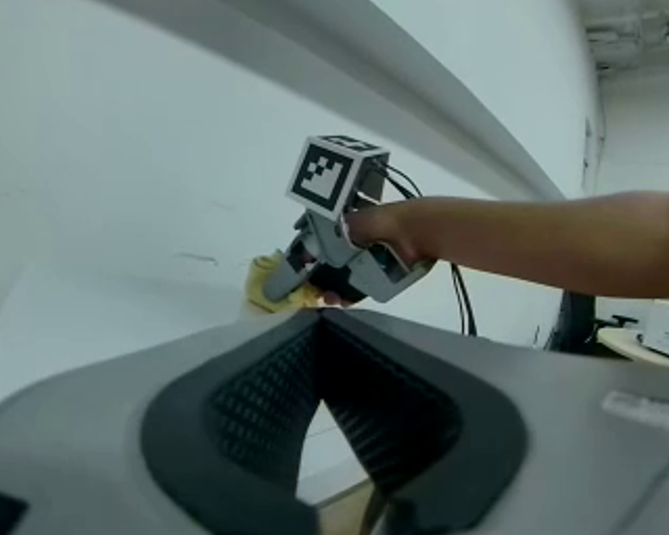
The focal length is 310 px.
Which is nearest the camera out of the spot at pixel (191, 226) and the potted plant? no potted plant visible
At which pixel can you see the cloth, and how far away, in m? (260, 291), 0.373 metres
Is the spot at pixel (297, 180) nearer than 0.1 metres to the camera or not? no
